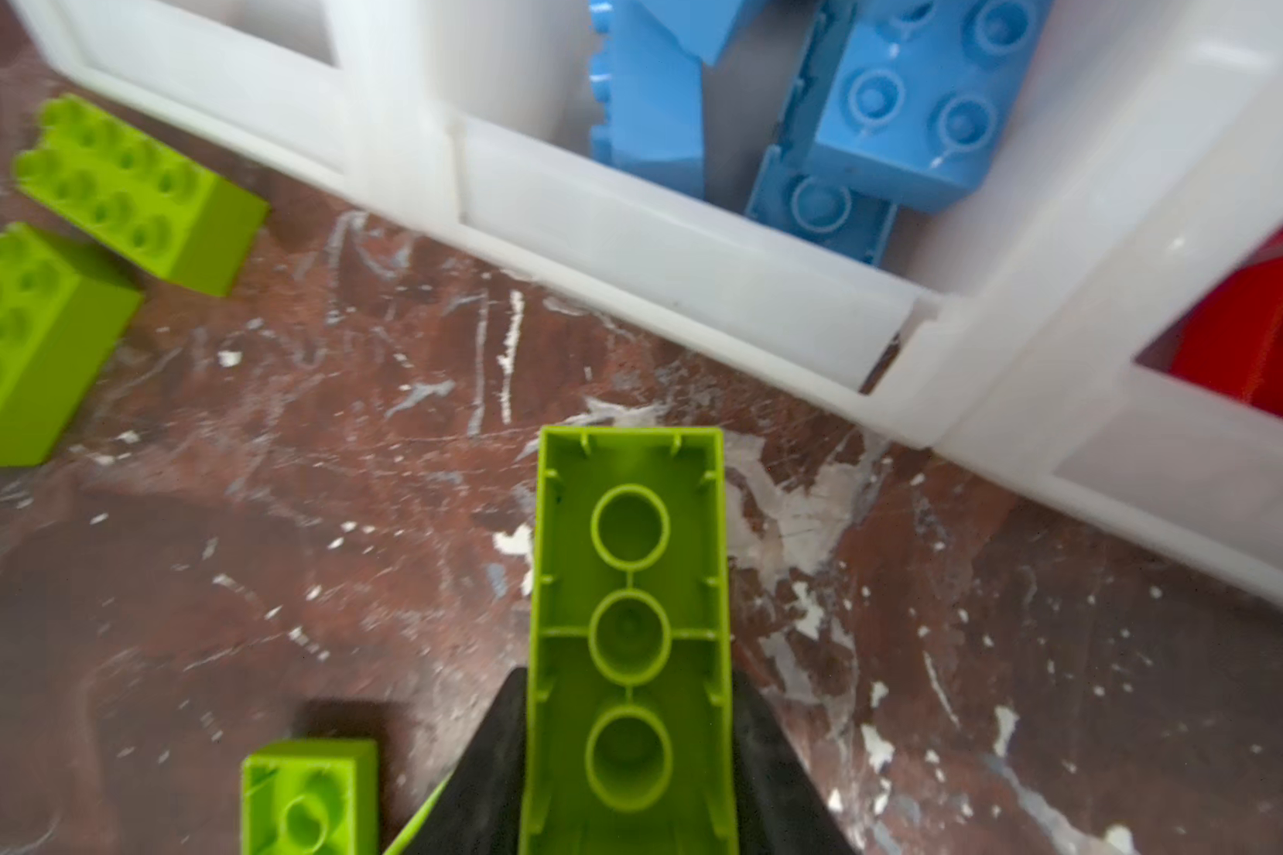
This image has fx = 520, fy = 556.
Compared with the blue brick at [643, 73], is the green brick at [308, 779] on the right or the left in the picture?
Left.
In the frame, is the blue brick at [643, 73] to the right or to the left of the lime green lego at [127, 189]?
Right.
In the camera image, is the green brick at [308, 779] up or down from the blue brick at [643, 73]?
Down.
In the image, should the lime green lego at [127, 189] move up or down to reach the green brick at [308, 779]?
Down.
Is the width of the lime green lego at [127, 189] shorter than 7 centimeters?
Yes.
